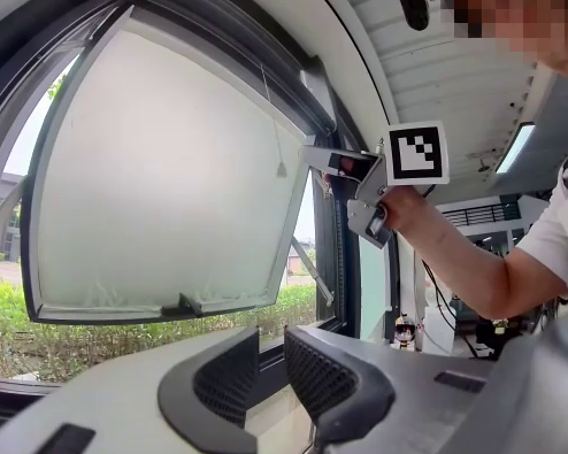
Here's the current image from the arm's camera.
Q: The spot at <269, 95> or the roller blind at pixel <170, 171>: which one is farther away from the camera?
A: the spot at <269, 95>
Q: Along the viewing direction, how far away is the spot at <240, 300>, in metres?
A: 0.599 m
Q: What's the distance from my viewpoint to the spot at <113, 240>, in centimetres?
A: 29.6 cm
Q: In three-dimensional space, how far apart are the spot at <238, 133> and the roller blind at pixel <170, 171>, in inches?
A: 9.8 in
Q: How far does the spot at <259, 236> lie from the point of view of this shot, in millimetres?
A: 646 mm
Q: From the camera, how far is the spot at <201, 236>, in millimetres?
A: 474 mm
